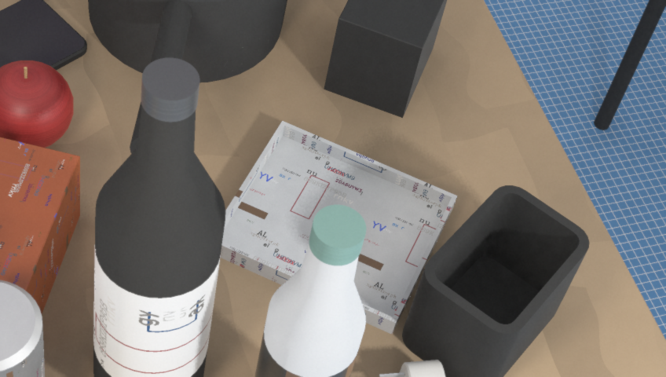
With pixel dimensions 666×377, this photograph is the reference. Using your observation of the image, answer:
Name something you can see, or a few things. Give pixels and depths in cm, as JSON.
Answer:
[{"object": "tray", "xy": [321, 181], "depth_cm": 106.3}, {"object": "bottle", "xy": [318, 304], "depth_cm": 78.5}]

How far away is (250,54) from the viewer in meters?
1.112

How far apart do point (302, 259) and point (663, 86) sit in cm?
161.2

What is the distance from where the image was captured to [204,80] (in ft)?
3.640

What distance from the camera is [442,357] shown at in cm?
96.1

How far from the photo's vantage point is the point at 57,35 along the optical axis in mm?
1109

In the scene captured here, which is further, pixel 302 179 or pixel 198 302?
pixel 302 179

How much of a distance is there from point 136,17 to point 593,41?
1.605 metres

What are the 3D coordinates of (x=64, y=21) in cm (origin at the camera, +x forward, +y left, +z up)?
(112.0, 22.1, 13.8)

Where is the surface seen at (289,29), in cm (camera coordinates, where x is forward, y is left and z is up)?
(116.3, 3.7, 13.6)

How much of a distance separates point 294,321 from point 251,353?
17.2 cm

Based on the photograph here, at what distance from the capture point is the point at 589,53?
8.216ft

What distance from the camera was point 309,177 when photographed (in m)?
1.063

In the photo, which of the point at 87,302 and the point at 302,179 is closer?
the point at 87,302

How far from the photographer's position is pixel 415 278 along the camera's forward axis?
3.291 feet

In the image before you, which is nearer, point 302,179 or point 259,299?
point 259,299

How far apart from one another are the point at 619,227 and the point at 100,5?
1366mm

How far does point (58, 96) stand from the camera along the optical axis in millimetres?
1009
